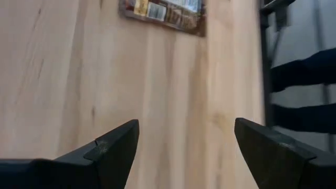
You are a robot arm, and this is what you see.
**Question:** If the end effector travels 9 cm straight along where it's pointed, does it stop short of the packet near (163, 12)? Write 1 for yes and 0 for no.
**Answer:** 1

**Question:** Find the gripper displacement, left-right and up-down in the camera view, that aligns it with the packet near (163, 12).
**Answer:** 1.8 cm to the left and 8.3 cm up in the gripper's frame.

